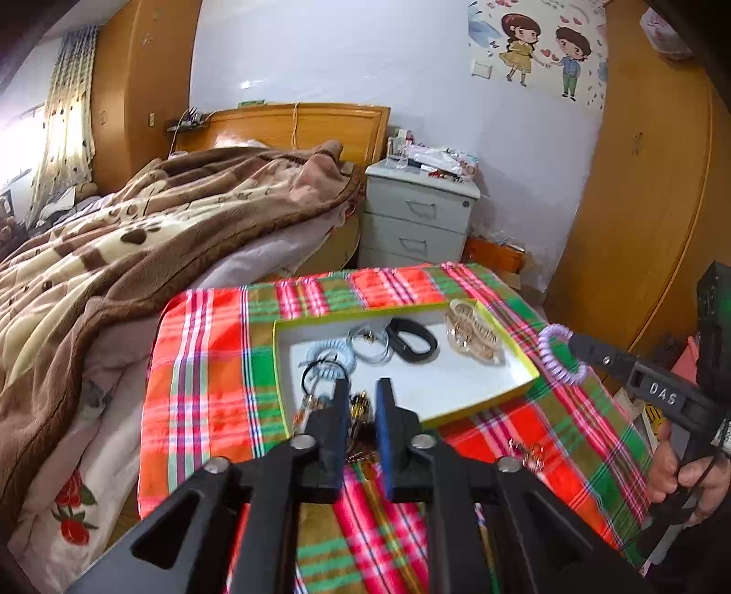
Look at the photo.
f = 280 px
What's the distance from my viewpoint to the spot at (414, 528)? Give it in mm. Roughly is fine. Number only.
175
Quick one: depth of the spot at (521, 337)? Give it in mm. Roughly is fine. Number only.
373
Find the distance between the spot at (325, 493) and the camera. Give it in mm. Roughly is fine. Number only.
65
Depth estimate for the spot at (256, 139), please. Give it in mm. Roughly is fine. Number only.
1275
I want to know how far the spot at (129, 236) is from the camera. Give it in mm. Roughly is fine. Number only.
549
